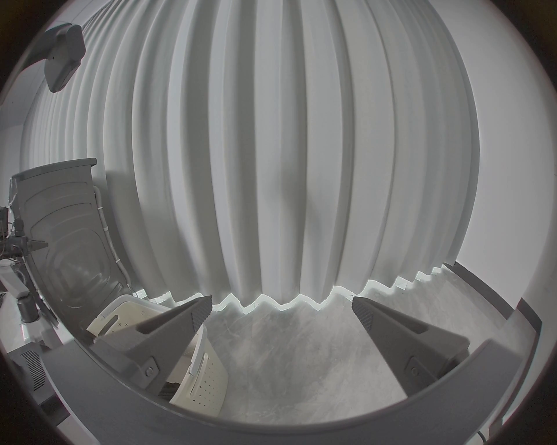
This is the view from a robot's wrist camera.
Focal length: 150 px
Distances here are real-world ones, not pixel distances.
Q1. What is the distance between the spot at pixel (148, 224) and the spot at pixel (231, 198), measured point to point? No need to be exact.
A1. 429 millimeters.

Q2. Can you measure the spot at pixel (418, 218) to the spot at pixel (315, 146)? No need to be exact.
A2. 693 millimeters.

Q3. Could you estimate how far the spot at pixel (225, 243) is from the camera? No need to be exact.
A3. 638 millimeters.

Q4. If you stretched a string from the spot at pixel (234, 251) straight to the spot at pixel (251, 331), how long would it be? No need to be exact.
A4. 398 millimeters.

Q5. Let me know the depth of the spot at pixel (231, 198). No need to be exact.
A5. 540 millimeters.

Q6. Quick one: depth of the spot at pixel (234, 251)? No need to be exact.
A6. 605 millimeters.

